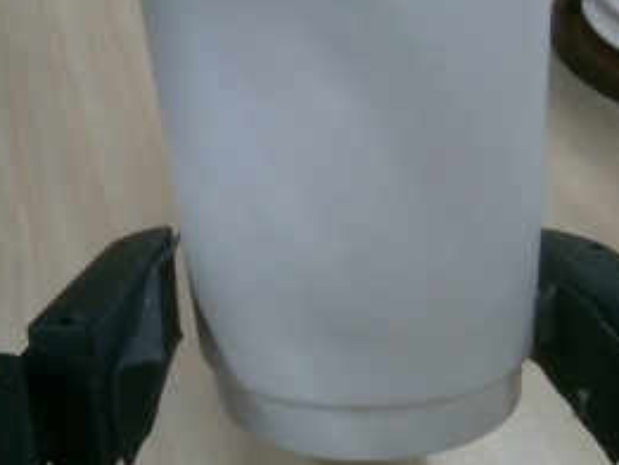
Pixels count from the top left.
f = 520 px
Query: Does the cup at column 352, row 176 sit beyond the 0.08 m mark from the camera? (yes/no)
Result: No.
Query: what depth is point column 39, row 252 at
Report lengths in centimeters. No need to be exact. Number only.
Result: 18
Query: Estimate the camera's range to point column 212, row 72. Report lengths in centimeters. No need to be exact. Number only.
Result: 6
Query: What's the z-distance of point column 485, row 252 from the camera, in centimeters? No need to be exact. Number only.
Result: 7
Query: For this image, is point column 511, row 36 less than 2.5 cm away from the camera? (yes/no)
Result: No.
